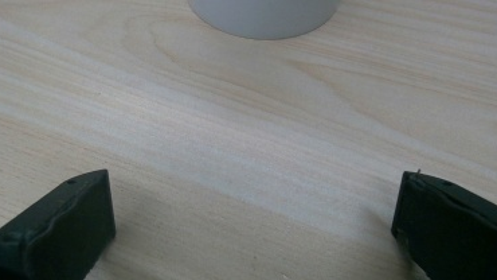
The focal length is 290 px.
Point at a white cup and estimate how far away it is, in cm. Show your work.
Position in the image: (259, 19)
Edges: (203, 19), (327, 19)
Size in the image = 327 - 203 = 124 px
True size: about 6.1 cm
Depth = focal length * true size / size in the image = 290 * 6.1 / 124 = 14.3 cm
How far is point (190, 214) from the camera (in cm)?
10.1
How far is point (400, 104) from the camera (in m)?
0.123
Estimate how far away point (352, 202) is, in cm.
10.3
